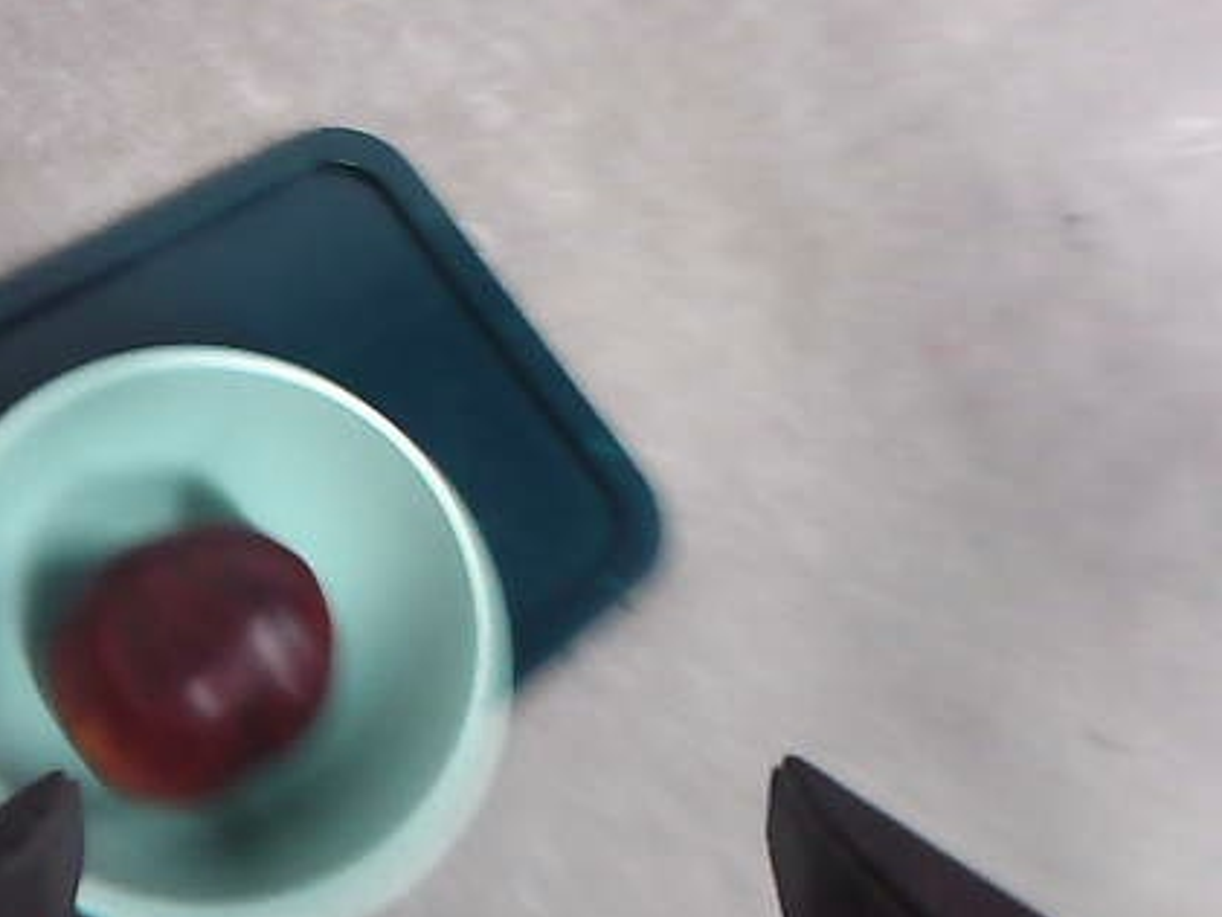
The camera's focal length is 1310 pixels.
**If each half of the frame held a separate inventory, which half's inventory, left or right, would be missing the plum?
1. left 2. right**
2.

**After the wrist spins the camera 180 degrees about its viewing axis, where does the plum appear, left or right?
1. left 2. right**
2.

